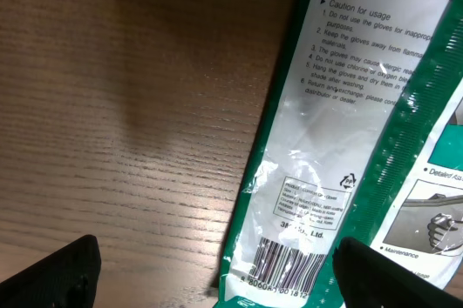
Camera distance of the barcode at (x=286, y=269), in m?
0.152 metres
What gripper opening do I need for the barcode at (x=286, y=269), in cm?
3.4 centimetres
